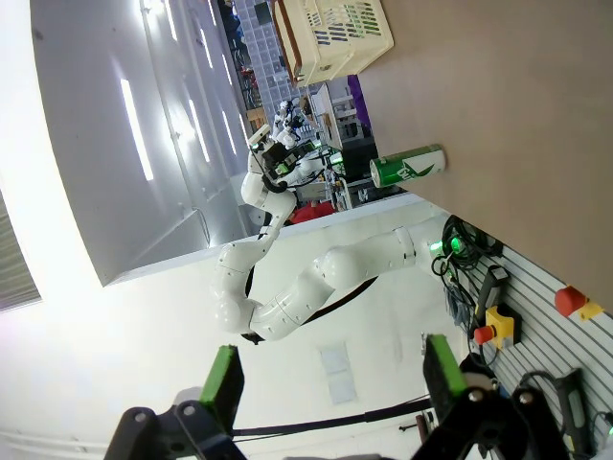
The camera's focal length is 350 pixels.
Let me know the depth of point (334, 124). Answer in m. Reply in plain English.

Point (334, 124) has a depth from the camera of 2.73 m.

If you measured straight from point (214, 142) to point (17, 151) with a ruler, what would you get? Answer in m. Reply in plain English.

The 3D distance between point (214, 142) and point (17, 151) comes to 3.37 m.

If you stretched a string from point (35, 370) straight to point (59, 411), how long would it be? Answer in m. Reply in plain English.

Point (35, 370) and point (59, 411) sit about 0.46 m from each other.

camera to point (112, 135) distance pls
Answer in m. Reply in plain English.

Measured from the camera, point (112, 135) is 2.40 m away.

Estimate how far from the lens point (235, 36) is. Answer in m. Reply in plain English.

The distance from the camera to point (235, 36) is 5.63 m.

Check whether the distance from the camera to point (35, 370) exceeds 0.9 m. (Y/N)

Y

